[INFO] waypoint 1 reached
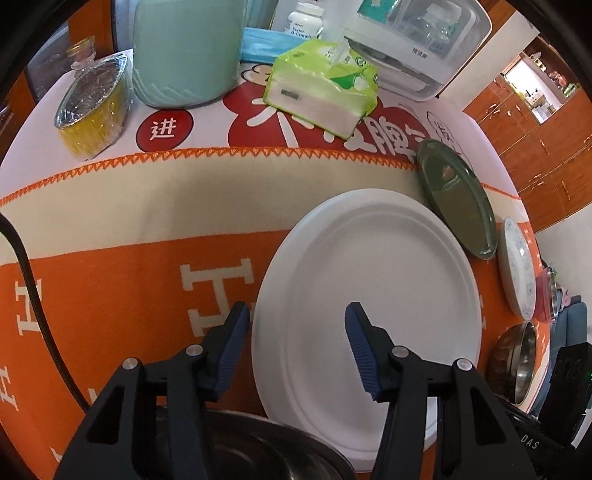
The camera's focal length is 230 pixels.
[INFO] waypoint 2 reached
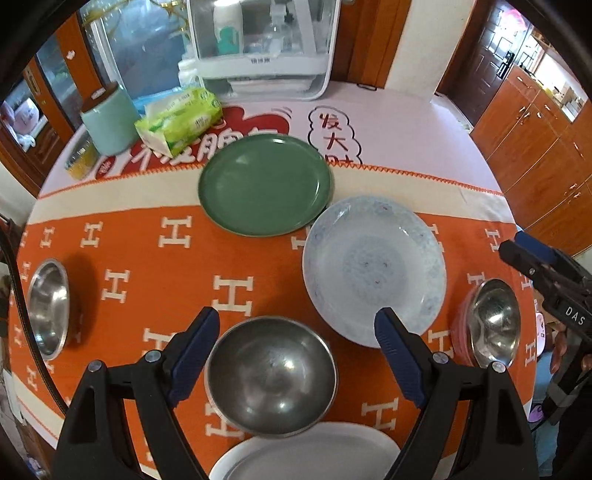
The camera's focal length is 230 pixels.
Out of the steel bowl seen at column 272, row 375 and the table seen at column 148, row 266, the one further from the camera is the table.
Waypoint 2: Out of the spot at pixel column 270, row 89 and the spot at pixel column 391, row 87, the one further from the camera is the spot at pixel column 391, row 87.
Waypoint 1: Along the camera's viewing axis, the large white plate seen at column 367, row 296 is 15.4 centimetres out.
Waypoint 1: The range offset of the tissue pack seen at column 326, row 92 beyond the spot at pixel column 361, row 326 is 7.6 centimetres.
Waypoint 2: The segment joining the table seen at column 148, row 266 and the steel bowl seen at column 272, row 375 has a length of 19.8 centimetres.
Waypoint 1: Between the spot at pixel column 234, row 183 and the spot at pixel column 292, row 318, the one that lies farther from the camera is the spot at pixel column 234, row 183.
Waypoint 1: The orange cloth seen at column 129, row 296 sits 11.3 centimetres from the camera.
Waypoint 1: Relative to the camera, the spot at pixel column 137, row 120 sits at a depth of 15.5 centimetres.
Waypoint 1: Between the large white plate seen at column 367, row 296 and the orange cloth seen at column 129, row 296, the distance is 15.9 centimetres.
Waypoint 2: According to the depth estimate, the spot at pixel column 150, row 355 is 6.9 centimetres from the camera.
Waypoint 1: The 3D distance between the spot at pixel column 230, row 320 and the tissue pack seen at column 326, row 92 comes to 19.6 centimetres.
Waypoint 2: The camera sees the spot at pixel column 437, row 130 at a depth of 39.6 centimetres.
